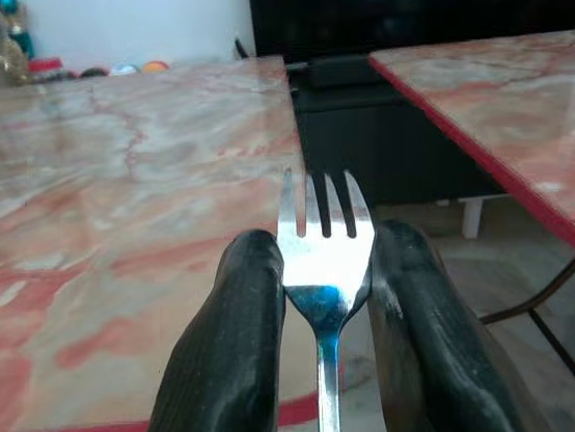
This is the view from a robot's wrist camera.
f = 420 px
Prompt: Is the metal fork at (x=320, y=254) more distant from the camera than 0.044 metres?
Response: Yes.

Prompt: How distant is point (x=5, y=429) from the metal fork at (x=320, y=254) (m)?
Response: 0.184 metres.

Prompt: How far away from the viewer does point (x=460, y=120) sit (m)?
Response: 0.523 metres.

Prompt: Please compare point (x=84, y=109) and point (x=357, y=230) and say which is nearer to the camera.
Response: Point (x=357, y=230).

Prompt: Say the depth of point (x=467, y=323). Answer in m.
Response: 0.063 metres.

